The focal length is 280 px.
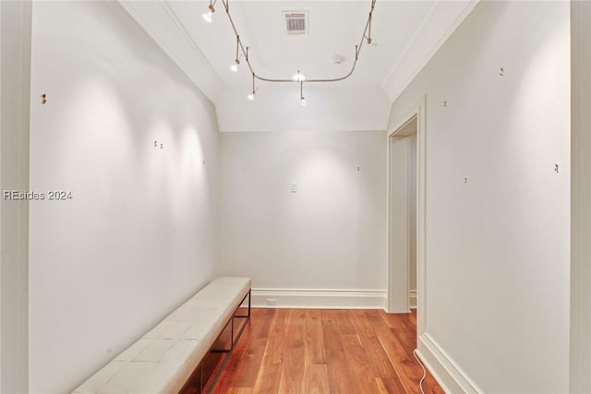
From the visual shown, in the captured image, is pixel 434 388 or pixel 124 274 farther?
pixel 434 388

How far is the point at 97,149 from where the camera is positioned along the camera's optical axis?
151 cm

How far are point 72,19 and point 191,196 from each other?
5.50 feet

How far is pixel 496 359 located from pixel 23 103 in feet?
6.75

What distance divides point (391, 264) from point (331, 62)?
7.92ft

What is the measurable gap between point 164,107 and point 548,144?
7.72 ft

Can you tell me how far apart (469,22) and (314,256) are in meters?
2.83

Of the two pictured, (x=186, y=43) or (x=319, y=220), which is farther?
(x=319, y=220)

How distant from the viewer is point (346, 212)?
12.1 feet

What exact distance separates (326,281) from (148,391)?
2.64 metres

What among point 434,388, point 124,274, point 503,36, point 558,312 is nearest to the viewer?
point 558,312

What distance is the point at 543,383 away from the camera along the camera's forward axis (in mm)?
1186

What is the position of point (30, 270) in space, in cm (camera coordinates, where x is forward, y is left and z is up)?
(113, 105, -29)

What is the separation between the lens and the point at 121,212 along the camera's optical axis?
66.7 inches

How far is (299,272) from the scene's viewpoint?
3725 millimetres

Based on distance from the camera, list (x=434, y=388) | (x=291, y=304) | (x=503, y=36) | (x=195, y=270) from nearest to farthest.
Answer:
1. (x=503, y=36)
2. (x=434, y=388)
3. (x=195, y=270)
4. (x=291, y=304)

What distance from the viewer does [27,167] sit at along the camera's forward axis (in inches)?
19.1

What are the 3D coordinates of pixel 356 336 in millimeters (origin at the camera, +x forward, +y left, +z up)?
(2891, -624, -1417)

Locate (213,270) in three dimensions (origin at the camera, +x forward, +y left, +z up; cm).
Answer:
(347, 100, -90)

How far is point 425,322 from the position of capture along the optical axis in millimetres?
2389

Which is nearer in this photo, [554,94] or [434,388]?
[554,94]

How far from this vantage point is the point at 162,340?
69.6 inches

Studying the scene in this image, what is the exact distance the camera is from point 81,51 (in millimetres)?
1396
